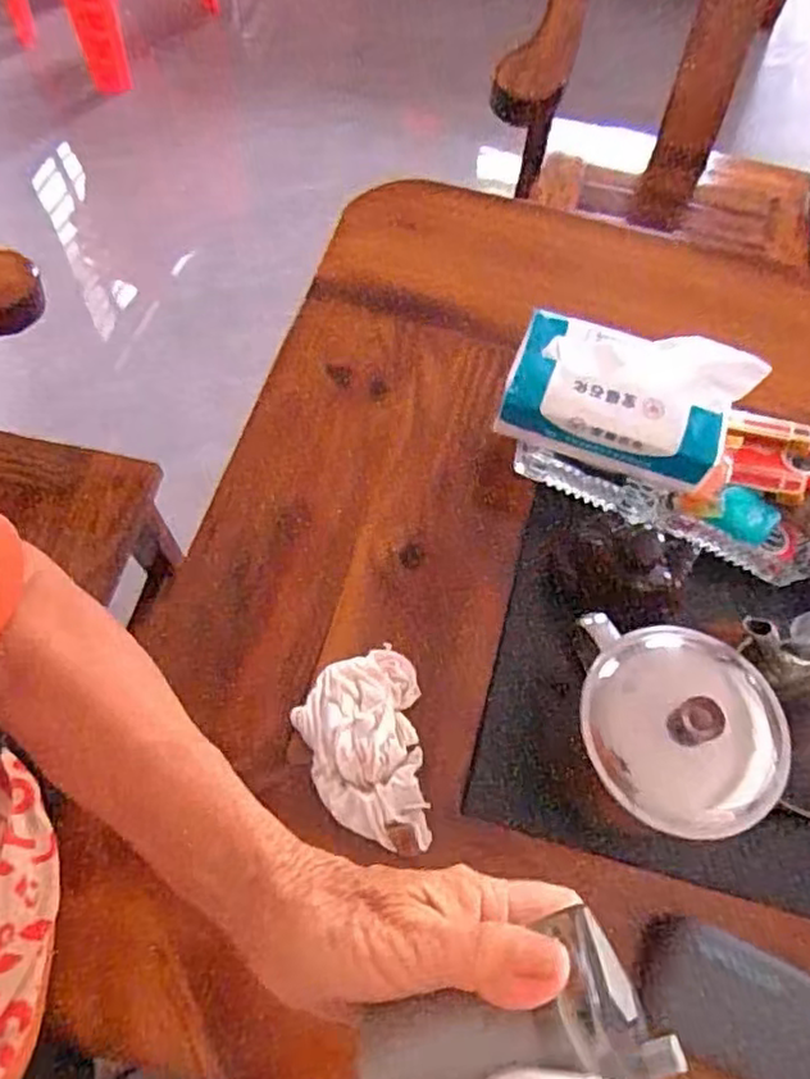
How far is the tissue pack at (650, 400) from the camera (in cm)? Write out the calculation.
Endpoints: (514, 358), (727, 428)
Physical span ~ 16.8 cm
Span in the image = sqrt((727 - 514)**2 + (428 - 358)**2) = 224 px
Focal length ~ 750 px
Depth = focal length * physical span / span in the image = 750 * 16.8 / 224 = 56.2 cm
